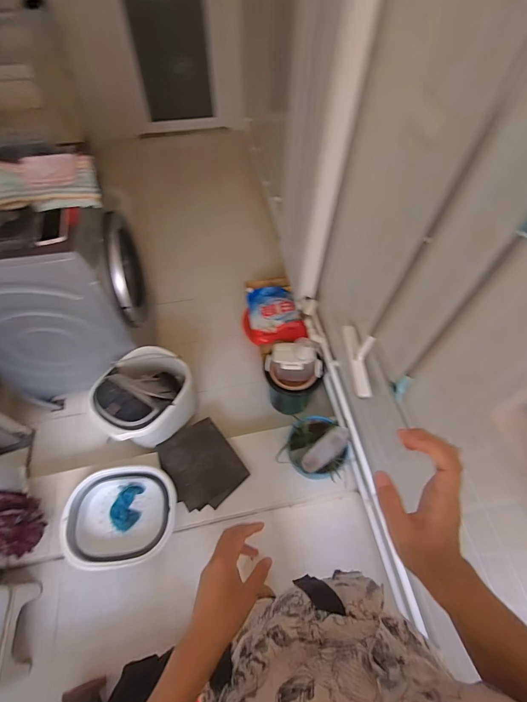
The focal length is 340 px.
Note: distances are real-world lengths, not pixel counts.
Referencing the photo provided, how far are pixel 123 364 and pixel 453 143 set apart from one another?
1234 millimetres

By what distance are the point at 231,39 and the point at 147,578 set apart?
9.651ft

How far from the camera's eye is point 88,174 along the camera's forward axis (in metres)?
1.05

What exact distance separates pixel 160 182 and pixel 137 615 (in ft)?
7.81

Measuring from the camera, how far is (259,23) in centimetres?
202.0

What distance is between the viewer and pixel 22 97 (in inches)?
63.66

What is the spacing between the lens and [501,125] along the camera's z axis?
49.7cm

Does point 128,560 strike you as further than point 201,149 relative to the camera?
No

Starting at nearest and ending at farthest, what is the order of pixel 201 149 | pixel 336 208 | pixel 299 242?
1. pixel 336 208
2. pixel 299 242
3. pixel 201 149

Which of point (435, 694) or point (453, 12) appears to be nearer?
point (435, 694)

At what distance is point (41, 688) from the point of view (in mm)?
1043

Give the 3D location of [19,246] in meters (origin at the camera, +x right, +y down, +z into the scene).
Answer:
(-0.684, -0.294, 0.951)

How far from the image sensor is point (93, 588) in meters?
1.13

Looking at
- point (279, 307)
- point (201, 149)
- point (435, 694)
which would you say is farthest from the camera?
point (201, 149)

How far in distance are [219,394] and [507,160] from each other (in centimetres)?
139.9

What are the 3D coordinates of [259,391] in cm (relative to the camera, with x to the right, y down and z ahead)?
(-1.7, 19.5, 164.2)

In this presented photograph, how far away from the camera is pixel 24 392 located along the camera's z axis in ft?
5.01

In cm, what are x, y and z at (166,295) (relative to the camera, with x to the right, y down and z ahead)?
(-70.6, -40.0, 246.5)

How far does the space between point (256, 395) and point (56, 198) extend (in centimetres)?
109.0

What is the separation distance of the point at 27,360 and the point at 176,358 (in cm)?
61.6

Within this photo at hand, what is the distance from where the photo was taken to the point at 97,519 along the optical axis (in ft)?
4.01

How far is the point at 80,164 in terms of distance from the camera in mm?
1044

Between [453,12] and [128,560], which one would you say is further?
[128,560]
